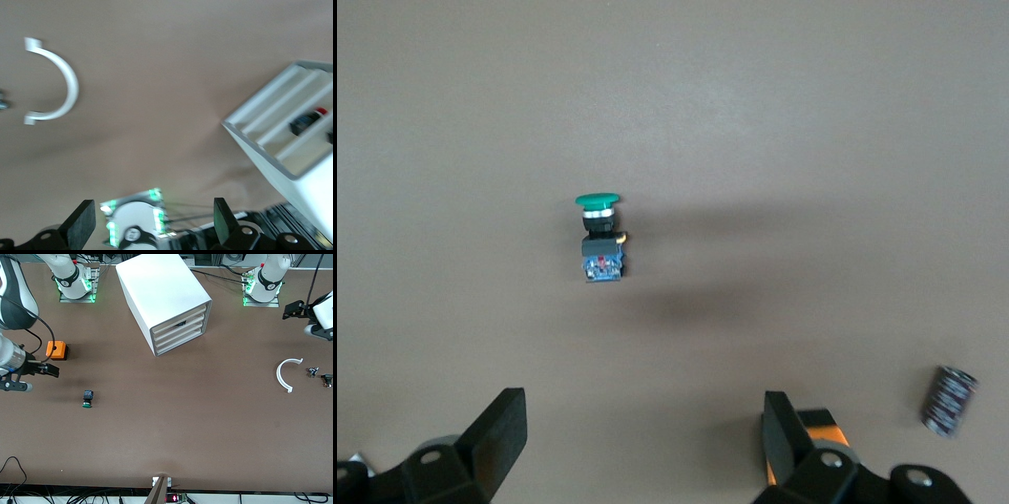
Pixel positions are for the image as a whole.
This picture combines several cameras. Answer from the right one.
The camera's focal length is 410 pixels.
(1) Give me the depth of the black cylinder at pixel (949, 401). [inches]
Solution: Approx. 15.4 in.
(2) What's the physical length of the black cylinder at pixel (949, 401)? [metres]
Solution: Approx. 0.066 m.
